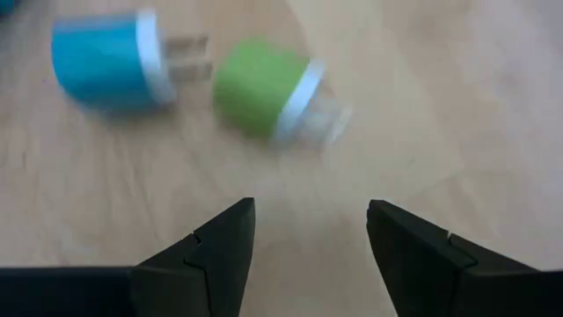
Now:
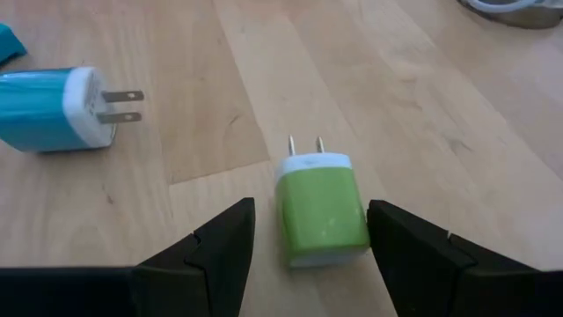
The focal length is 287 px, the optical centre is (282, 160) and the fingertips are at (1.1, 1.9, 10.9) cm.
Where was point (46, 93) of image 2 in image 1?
[118, 51]
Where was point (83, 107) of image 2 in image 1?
[159, 64]
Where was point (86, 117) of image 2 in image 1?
[161, 74]
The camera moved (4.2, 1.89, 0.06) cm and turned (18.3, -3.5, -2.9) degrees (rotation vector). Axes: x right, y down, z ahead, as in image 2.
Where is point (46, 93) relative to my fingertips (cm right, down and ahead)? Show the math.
Match in image 1: (118, 51)
Lens distortion: small
Without the rotation = (118, 51) rotated by (-18.3, 3.5, 2.9) degrees = (153, 142)
Shift in x = 153 - 46 = 107 px
Pixels from centre = 153 - 282 = -129 px
Depth = (focal length · move right - pixels from centre · move ahead) / shift = (287 · 4.2 - (-129) · 0.06) / 107 = (1205.4 - (-7.74)) / 107 = 1213.14 / 107 = 11.3 cm
Right of the camera = (x - centre x) · depth / focal length = (46 - 282) · 11.3 / 287 = -9.3 cm
Down from the camera = (y - centre y) · depth / focal length = (93 - 160) · 11.3 / 287 = -2.6 cm
From the fingertips = (right, down, depth) - fingertips = (-9.3, -2.6, 11.3) - (1.1, 1.9, 10.9) = (-10.4, -4.5, 0.4) cm
Would closing now pinch that exact spot? no
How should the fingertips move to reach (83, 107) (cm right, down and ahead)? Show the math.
Match in image 1: (159, 64)
Lens distortion: small
Without the rotation = (159, 64) rotated by (-18.3, 3.5, 2.9) degrees = (188, 155)
Shift in x = 188 - 83 = 105 px
Pixels from centre = 188 - 282 = -94 px
Depth = (focal length · move right - pixels from centre · move ahead) / shift = (287 · 4.2 - (-94) · 0.06) / 105 = (1205.4 - (-5.64)) / 105 = 1211.04 / 105 = 11.5 cm
Right of the camera ≈ -8.1 cm
Down from the camera ≈ -2.2 cm
From the fingertips = (right, down, depth) - fingertips = (-8.1, -2.2, 11.5) - (1.1, 1.9, 10.9) = (-9.2, -4.1, 0.6) cm
Would closing now pinch that exact spot? no
